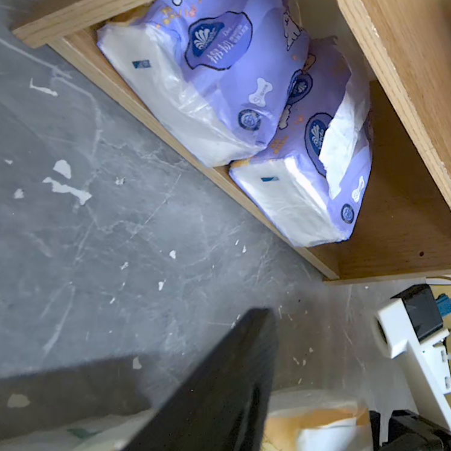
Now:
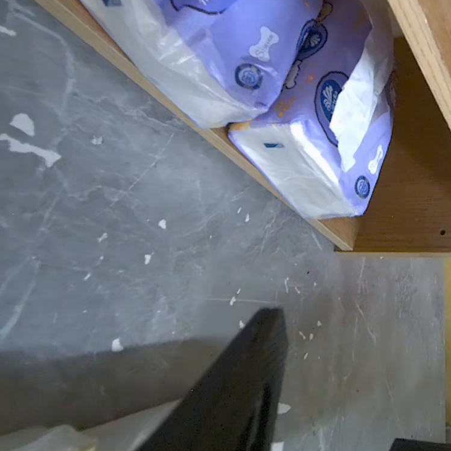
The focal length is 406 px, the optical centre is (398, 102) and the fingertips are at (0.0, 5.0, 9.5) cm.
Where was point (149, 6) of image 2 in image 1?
[172, 66]
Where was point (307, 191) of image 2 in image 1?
[298, 220]
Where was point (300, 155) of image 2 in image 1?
[293, 186]
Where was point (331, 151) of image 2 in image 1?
[320, 181]
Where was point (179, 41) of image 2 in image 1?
[195, 94]
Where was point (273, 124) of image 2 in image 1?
[270, 160]
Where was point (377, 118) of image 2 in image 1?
[358, 151]
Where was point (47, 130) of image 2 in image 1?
[81, 173]
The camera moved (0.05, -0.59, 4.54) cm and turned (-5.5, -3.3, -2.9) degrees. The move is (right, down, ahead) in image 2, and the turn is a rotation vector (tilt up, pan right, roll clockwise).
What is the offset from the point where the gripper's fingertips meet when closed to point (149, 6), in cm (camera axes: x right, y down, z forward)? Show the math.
Same point in image 1: (172, 66)
Lens distortion: small
Corrected for the turn = (172, 66) rotated by (5.5, 3.3, 2.9) degrees = (202, 17)
Shift in x = 202 - 149 = 53 px
Pixels from centre = 202 - 398 = -196 px
Depth = (focal length × move right - pixels from centre × move ahead) / shift = (406 × 0.05 - (-196) × 4.54) / 53 = (20.3 - (-889.84)) / 53 = 910.14 / 53 = 17.2 cm
Right of the camera ≈ -10.6 cm
Down from the camera ≈ -3.8 cm
Offset = (right, down, depth) - fingertips = (-10.6, -3.8, 17.2) - (0.0, 5.0, 9.5) = (-10.6, -8.8, 7.7) cm
Would the fingertips close on that exact spot? no
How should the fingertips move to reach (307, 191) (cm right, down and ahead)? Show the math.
Same point in image 1: (298, 220)
Lens distortion: small, but non-square pixels can throw off triangulation
Estimated depth ≈ 27.4 cm
Right of the camera ≈ -6.1 cm
Down from the camera ≈ 5.6 cm
Offset = (right, down, depth) - fingertips = (-6.1, 5.6, 27.4) - (0.0, 5.0, 9.5) = (-6.1, 0.6, 17.9) cm
Would the fingertips close on that exact spot? no
